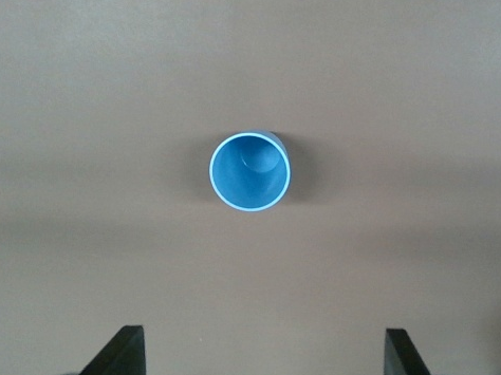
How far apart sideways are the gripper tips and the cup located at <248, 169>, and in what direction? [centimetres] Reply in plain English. With respect to the gripper tips, the lateral displacement of the cup located at <248, 169> is 4.2 cm to the left.
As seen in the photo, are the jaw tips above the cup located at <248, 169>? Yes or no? No.
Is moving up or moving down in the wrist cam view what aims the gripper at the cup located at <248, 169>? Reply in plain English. For the jaws to point directly at the cup located at <248, 169>, the camera frame direction is up.
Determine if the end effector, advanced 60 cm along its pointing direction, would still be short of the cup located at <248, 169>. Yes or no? No.
